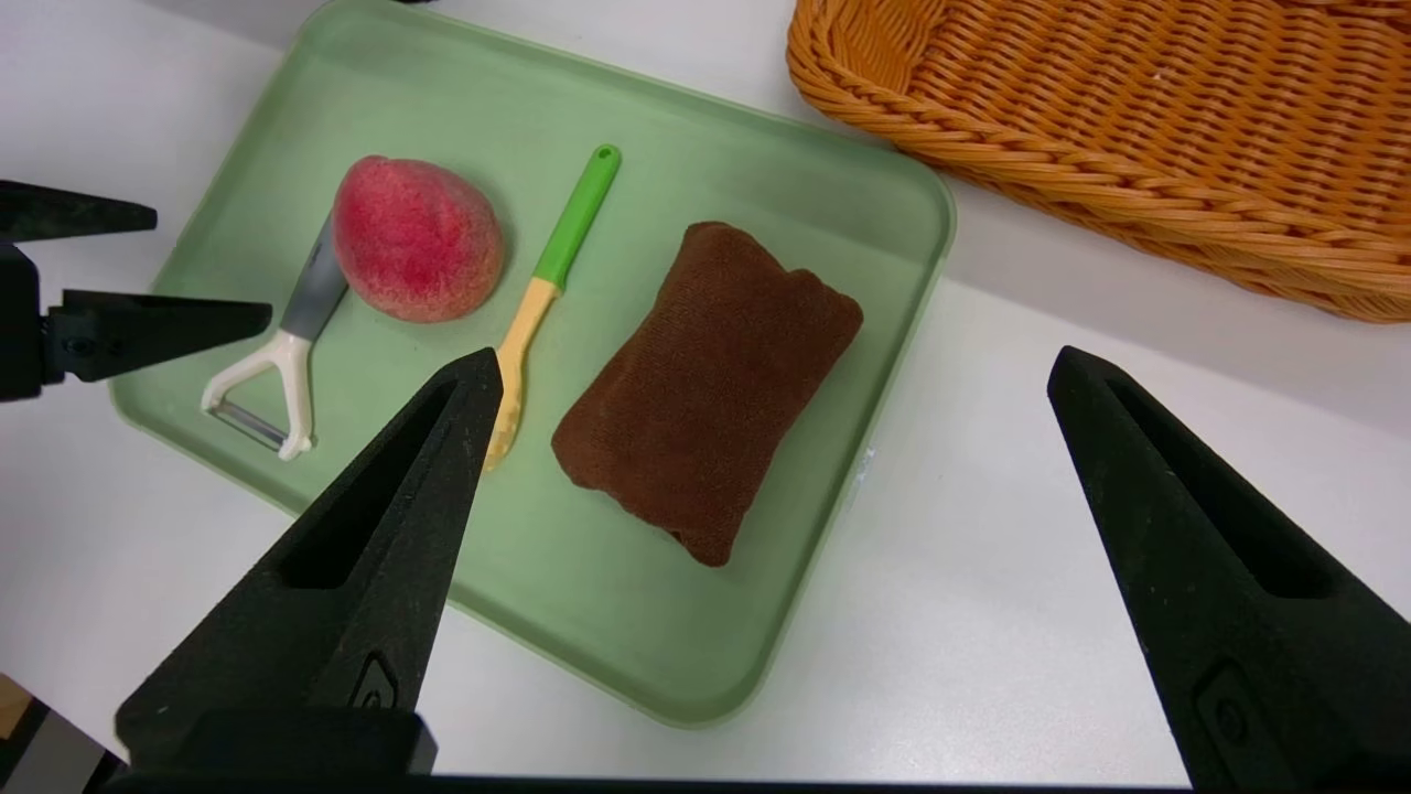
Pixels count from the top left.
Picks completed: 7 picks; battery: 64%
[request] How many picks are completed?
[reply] 7 picks
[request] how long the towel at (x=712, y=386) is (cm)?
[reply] 11.0
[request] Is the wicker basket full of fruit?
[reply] No, the part of the basket in view is empty.
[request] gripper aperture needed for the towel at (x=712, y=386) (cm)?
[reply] 7.3
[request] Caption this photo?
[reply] Black robot grippers hover near a green tray on a white table.
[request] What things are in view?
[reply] A peach, a peeler, a utensil with a green handle, a folded brown cloth, a green tray, a wicker basket and black gripper fingers are in view.
